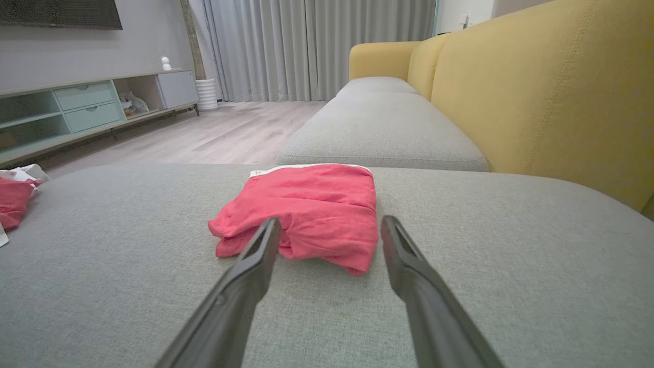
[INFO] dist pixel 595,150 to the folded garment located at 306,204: 0.612 m
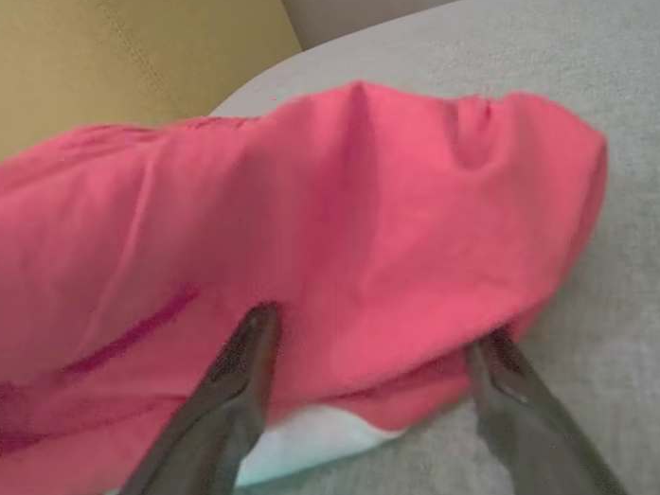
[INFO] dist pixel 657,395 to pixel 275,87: 0.350 m
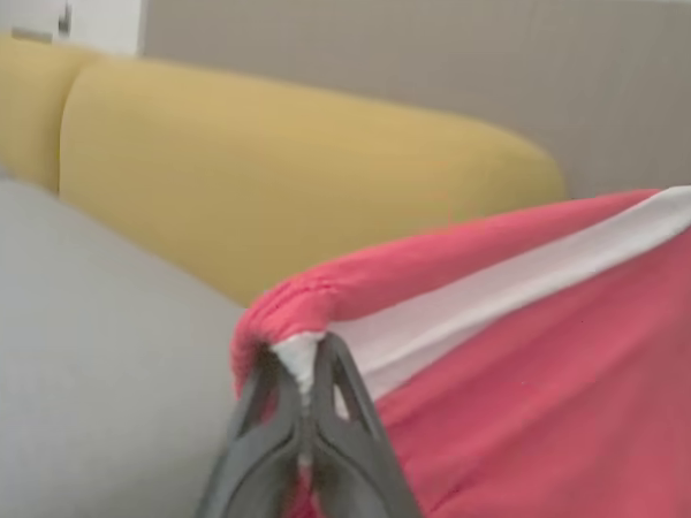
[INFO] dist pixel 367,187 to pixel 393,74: 0.434 m
